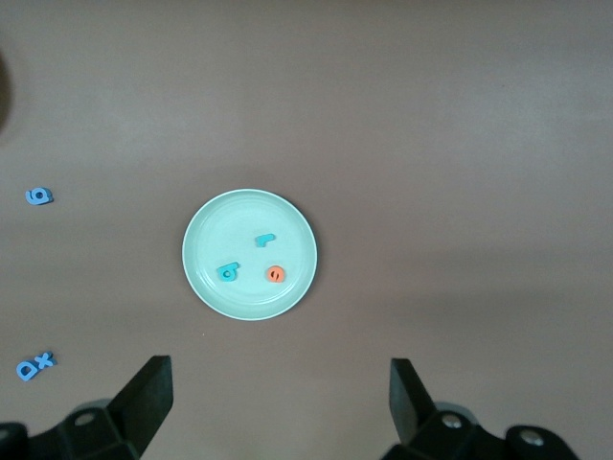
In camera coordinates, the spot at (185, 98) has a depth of 0.54 m.
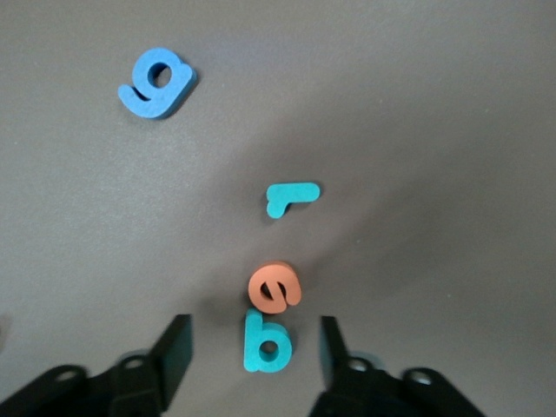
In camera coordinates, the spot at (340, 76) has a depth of 0.16 m.
